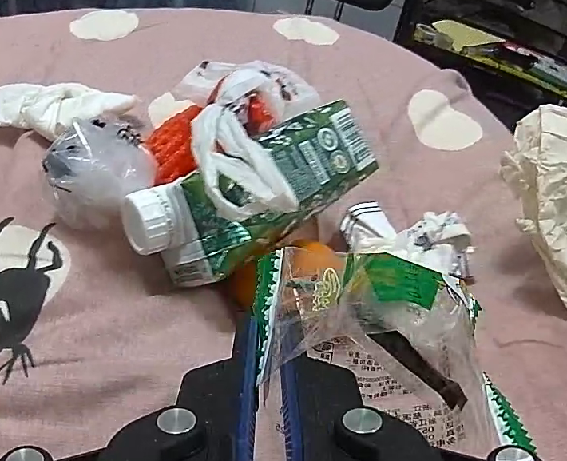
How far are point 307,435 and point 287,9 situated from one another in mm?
1412

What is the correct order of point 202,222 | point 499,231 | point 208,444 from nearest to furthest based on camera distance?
point 208,444 → point 202,222 → point 499,231

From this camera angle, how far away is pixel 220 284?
0.795ft

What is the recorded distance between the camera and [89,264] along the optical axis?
0.712 feet

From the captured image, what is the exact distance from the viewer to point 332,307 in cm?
11.4

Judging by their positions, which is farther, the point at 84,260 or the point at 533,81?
the point at 533,81

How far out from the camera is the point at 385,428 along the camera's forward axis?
0.08m

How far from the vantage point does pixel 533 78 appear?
68.1 cm

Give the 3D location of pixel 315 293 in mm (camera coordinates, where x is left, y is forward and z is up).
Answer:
(-8, 119, -15)

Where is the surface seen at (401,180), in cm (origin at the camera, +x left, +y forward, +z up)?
(-8.3, 33.8, 3.5)

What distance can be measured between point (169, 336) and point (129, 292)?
1.18 inches

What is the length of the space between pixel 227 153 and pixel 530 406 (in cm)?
17.5

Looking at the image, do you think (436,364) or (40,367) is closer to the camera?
(436,364)

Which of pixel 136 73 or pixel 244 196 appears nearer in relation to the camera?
pixel 244 196

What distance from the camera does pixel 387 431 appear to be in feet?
0.25

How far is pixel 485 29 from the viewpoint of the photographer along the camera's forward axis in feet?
2.38

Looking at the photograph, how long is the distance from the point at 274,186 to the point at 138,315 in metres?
0.08

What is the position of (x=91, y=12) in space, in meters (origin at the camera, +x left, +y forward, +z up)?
(0.200, 0.448, 0.226)

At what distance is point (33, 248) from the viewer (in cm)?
21.7

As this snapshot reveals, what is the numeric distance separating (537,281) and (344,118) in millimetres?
148

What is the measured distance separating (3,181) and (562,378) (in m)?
0.32

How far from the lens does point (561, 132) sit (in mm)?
233

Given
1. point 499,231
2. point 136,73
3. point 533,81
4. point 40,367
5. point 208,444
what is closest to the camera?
point 208,444
